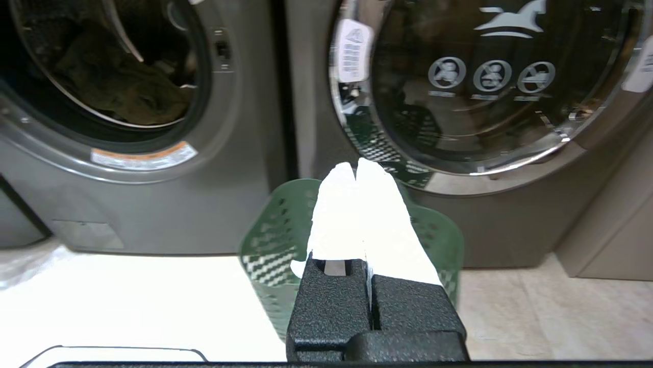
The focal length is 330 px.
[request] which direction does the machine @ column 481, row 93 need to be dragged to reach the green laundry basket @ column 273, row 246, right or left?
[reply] Left
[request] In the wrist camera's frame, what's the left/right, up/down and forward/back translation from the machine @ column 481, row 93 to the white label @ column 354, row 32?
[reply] Left: 225 millimeters / up: 78 millimeters / back: 57 millimeters
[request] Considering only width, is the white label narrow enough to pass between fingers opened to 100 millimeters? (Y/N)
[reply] Y
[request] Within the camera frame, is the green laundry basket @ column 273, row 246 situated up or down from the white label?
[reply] Down
